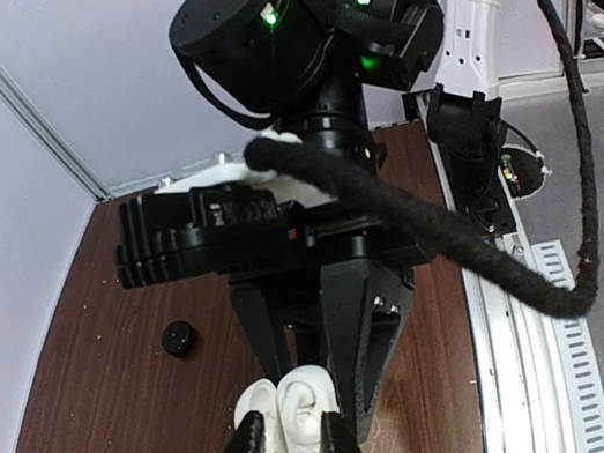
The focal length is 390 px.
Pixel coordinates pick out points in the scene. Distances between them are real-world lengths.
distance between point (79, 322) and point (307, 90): 24.2 inches
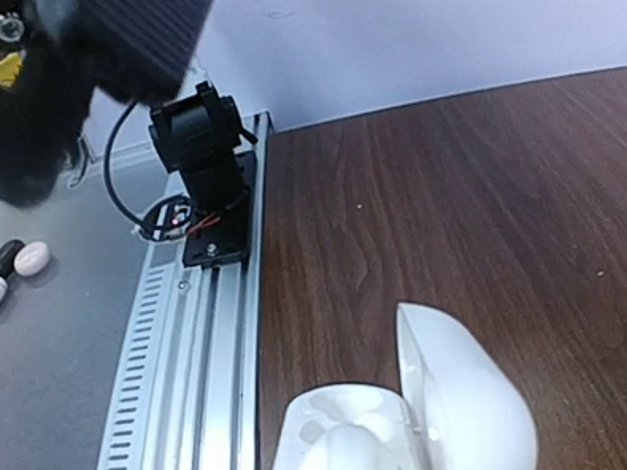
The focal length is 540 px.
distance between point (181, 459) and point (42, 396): 6.7 inches
